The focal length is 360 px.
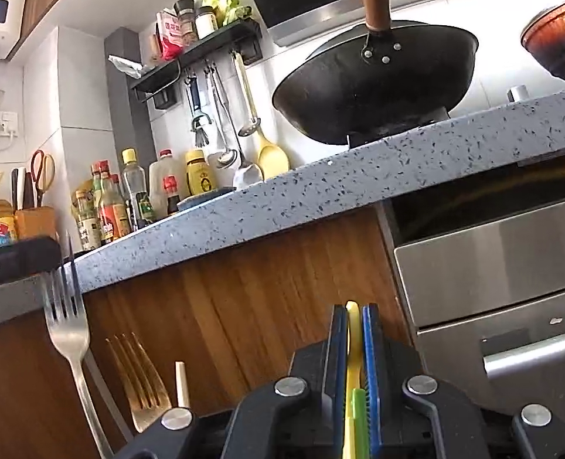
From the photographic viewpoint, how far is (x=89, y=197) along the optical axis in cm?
85.6

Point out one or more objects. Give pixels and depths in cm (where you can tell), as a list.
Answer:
- silver fork [66,314]: 16.2 cm
- thin yellow utensil [353,431]
- gold fork [136,384]: 18.3 cm

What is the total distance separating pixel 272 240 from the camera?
327 mm

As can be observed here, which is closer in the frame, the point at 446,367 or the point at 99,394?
the point at 446,367

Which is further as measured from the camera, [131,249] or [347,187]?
[131,249]

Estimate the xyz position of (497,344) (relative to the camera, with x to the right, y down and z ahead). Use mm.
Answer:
(181, 101, 258)

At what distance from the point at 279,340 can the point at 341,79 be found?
1.072 feet

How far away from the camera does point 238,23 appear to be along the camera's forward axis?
31.81 inches

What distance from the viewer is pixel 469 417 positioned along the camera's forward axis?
0.06 m

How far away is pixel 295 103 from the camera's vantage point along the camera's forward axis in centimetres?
50.9

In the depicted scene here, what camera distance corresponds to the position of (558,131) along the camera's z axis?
7.67 inches

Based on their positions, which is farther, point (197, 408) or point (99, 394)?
point (99, 394)

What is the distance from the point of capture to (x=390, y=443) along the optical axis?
6.3cm

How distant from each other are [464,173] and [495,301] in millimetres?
114

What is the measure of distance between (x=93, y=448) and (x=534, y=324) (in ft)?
1.96

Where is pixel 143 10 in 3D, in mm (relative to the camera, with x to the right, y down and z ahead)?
(-488, -697, 964)

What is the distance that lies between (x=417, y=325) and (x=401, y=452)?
243 mm

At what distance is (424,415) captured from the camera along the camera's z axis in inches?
2.69
